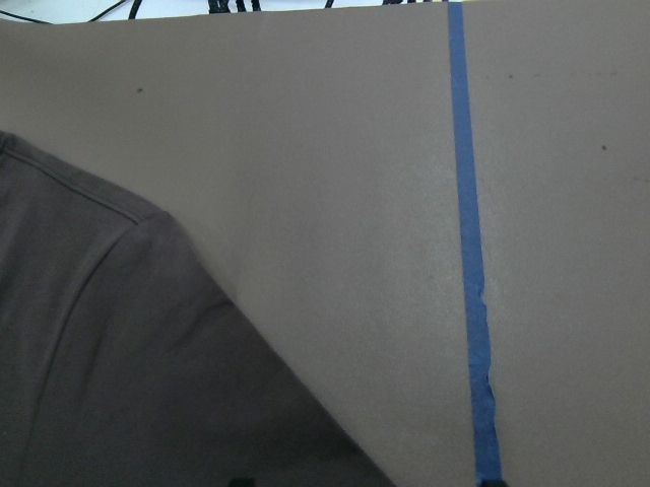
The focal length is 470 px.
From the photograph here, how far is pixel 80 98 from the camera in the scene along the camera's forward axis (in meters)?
0.330

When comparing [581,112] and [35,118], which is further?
[35,118]

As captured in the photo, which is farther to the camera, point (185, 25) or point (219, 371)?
point (185, 25)

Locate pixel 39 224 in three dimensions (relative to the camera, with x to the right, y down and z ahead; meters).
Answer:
(-0.170, -0.010, 0.278)

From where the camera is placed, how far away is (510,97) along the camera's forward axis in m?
0.288

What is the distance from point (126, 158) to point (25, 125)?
0.089 meters

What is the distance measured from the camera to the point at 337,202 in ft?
0.867

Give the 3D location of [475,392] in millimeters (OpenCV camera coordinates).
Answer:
(66, 66, 208)

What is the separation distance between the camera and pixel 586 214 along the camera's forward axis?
0.801 ft

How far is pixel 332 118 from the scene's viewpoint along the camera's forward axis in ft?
0.970

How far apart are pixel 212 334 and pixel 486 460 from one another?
13.6cm

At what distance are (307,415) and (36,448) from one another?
126 mm

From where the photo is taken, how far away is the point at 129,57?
34.6 cm

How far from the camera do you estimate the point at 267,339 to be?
0.231 meters

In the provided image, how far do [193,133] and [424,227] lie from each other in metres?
0.160

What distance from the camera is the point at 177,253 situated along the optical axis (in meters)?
0.256

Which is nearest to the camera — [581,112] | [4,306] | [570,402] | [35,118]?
[570,402]

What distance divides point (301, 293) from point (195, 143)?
0.417ft

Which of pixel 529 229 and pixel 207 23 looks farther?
pixel 207 23

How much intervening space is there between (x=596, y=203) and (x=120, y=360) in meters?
0.257

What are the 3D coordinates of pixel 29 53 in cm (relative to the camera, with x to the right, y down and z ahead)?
(-22.9, -14.6, 36.2)

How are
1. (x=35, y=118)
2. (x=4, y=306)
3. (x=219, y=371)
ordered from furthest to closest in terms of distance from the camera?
1. (x=35, y=118)
2. (x=4, y=306)
3. (x=219, y=371)

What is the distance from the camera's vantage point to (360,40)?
0.328 meters
